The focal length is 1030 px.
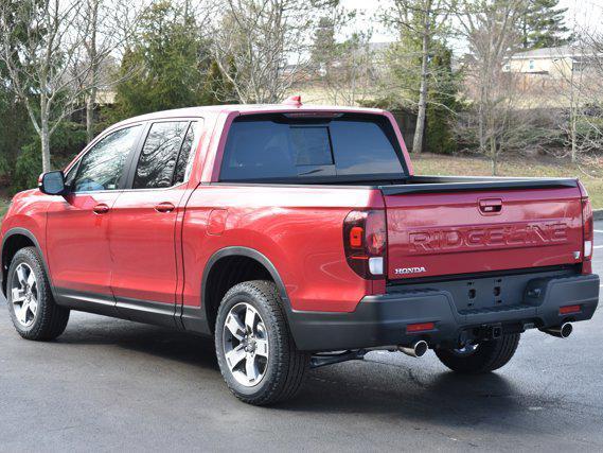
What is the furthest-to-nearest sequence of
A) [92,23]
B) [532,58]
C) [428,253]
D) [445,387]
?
1. [532,58]
2. [92,23]
3. [445,387]
4. [428,253]

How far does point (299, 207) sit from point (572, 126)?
34636 millimetres

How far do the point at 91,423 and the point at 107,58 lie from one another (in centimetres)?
1992

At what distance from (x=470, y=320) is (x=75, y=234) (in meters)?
3.37

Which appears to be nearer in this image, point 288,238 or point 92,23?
point 288,238

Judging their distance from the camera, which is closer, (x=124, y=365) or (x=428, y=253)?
(x=428, y=253)

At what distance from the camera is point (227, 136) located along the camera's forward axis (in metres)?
6.75

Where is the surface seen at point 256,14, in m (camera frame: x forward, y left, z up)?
(22.33, 0.97, 4.60)

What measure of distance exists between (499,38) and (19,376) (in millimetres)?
31501

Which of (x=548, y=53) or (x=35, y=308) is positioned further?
(x=548, y=53)

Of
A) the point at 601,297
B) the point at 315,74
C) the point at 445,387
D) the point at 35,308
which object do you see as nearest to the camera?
the point at 445,387

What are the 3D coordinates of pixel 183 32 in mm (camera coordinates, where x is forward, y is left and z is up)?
(28809, 3292, 5428)

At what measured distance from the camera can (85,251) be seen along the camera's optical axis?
770 centimetres

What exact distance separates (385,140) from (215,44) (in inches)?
724

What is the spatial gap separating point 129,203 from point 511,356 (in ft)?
9.40

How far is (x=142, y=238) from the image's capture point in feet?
23.1

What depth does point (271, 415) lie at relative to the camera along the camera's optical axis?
6.02m

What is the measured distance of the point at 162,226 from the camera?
6871 mm

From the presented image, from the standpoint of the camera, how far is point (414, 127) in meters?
43.4

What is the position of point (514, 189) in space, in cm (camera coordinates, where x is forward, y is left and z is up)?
(600, -124, 22)

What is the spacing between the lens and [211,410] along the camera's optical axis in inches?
242

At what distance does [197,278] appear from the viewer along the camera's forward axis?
660cm

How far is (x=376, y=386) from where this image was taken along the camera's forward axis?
6740 mm
